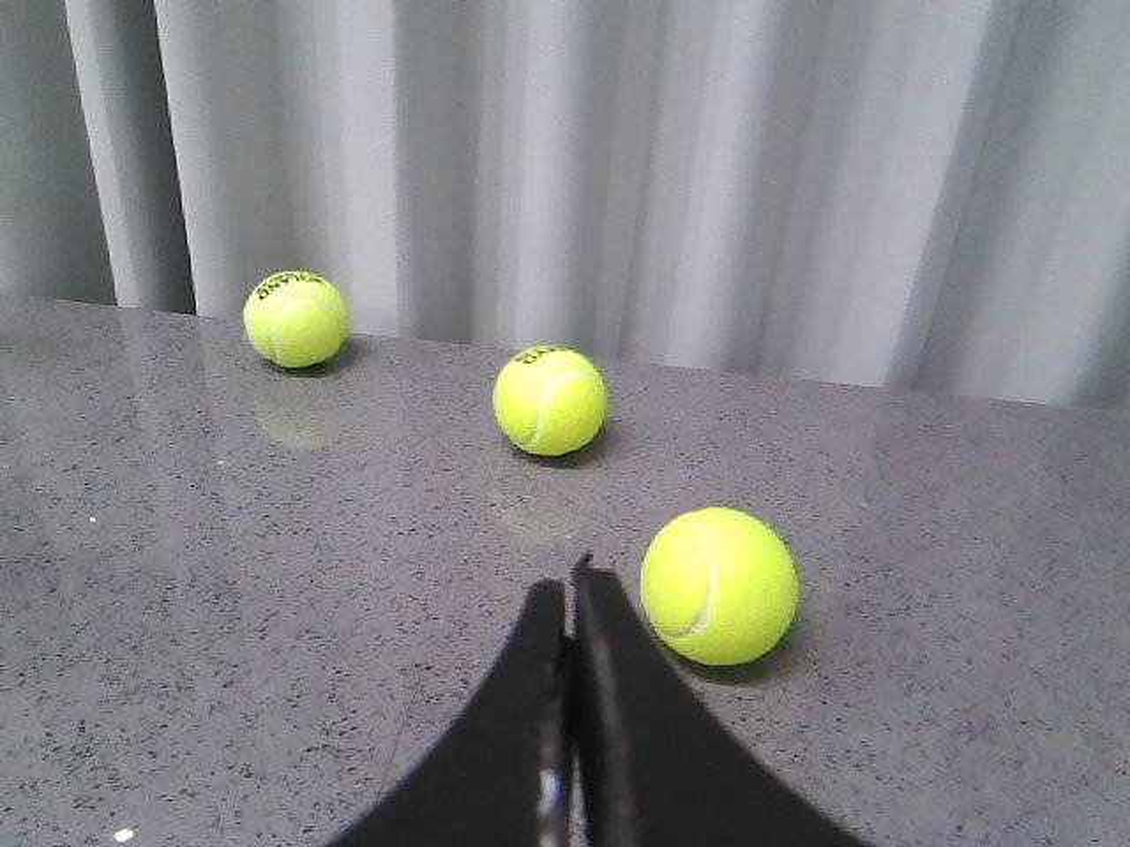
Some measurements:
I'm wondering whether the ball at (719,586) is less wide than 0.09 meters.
yes
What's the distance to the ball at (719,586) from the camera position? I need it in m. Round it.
~0.35 meters
